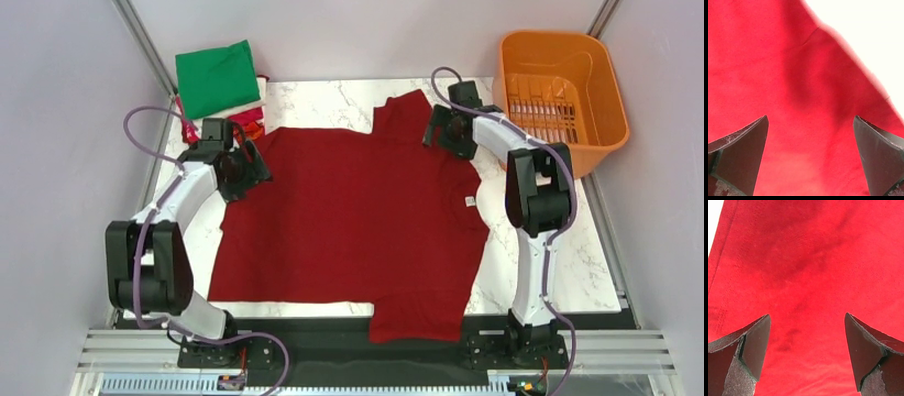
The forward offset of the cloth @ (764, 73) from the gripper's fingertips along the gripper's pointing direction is 1.7 inches.
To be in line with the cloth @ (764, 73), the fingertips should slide 1.8 inches left.
